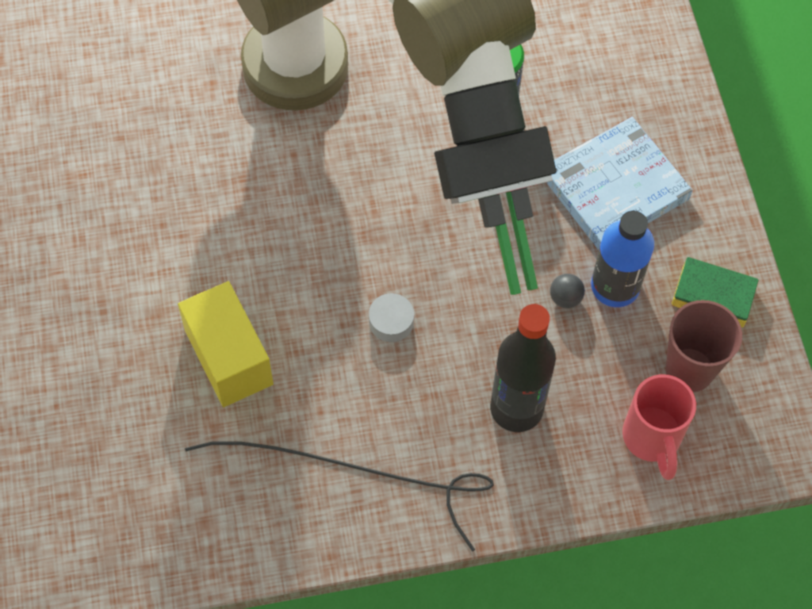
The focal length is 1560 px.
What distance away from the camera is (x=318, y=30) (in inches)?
71.85

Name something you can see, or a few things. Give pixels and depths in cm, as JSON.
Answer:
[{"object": "bottle", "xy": [523, 372], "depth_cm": 158.6}, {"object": "mug", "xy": [661, 411], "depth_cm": 172.9}]

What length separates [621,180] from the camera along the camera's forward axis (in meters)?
1.837

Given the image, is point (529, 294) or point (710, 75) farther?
point (710, 75)

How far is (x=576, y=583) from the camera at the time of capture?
236.1 cm

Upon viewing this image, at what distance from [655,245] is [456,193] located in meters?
0.369

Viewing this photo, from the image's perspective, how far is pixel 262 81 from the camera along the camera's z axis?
1877mm

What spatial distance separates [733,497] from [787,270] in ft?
3.233

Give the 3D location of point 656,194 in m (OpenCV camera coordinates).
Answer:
(0.293, -0.128, 1.829)

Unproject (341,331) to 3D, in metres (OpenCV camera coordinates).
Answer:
(-0.073, 0.030, 1.772)

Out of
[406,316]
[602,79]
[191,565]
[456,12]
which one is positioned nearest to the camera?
[456,12]

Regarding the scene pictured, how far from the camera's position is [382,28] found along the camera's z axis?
6.414 feet

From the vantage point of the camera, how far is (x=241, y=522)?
1.672 meters

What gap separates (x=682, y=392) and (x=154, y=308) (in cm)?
60.0

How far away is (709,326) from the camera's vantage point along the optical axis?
67.55 inches

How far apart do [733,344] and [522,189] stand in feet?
0.989

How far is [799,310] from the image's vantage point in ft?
8.418

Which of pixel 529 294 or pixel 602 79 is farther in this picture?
pixel 602 79
